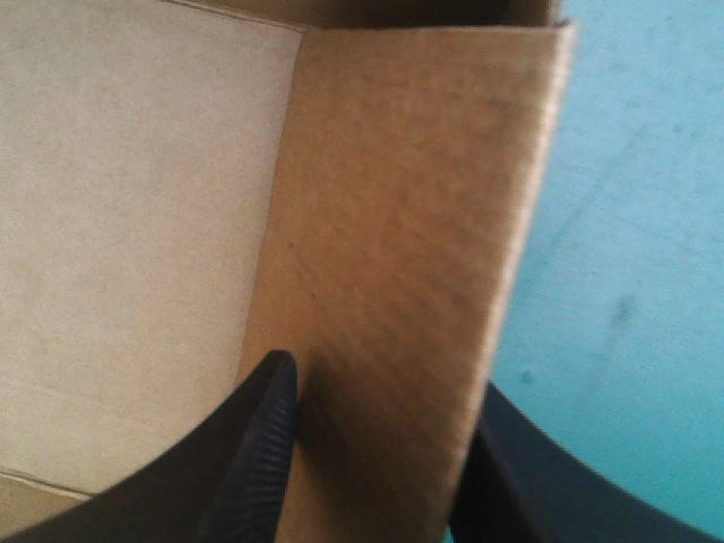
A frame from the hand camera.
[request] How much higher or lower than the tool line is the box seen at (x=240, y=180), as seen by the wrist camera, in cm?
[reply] up 3.0 centimeters
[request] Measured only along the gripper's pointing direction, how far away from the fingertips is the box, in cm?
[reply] 6.9 centimeters
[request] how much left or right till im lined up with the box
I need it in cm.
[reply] left 4.0 centimeters
